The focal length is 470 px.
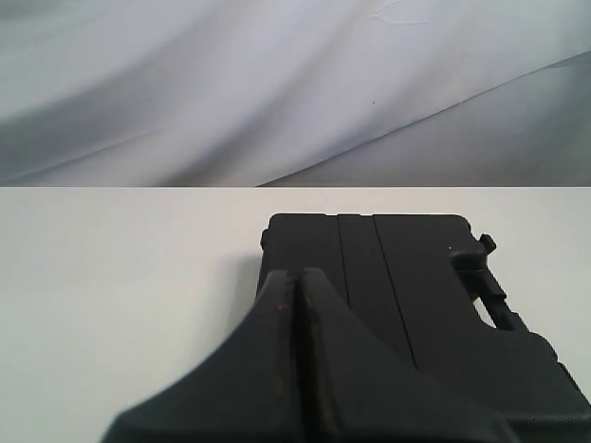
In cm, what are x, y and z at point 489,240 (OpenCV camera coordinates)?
(18.5, 1.8, 45.0)

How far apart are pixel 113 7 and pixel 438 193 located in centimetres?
63.7

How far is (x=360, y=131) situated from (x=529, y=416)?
0.69 m

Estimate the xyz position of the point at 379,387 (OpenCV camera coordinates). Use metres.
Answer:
(0.012, 0.023, 0.067)

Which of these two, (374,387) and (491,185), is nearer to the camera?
(374,387)

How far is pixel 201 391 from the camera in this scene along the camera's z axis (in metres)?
0.07

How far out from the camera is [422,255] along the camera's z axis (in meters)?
0.41

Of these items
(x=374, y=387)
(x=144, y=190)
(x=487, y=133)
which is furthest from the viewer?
(x=487, y=133)

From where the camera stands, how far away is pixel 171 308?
0.46 m

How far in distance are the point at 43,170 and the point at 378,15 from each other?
0.72 m

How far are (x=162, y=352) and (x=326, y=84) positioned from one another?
60.6cm

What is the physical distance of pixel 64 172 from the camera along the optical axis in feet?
3.11

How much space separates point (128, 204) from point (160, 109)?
0.29 meters

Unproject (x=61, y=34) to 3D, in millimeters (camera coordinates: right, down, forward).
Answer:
(-421, -336, 828)

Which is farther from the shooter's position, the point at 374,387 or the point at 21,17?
the point at 21,17

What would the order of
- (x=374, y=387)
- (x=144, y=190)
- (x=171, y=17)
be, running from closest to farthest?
(x=374, y=387)
(x=144, y=190)
(x=171, y=17)

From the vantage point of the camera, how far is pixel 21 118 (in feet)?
2.92

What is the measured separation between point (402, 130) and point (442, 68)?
131 mm

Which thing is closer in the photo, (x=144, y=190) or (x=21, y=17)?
(x=144, y=190)

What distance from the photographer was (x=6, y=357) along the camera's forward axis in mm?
401

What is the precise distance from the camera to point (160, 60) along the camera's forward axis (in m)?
0.84

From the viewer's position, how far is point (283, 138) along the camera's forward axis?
90.8 cm

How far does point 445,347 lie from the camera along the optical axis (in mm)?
316
